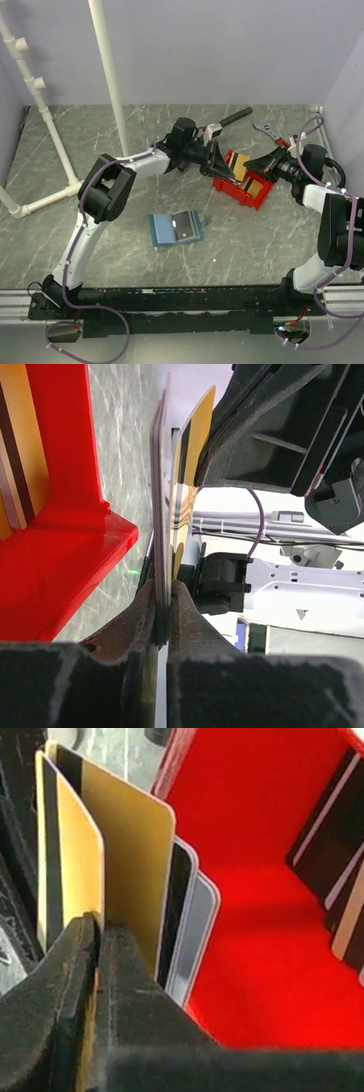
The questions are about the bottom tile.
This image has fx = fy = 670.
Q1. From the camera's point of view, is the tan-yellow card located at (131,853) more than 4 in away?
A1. yes

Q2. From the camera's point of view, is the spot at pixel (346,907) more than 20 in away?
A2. no

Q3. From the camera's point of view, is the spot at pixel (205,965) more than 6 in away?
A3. yes

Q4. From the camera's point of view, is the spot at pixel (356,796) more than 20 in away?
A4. no

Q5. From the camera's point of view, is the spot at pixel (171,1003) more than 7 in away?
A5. no

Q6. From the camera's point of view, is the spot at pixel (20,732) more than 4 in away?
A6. yes

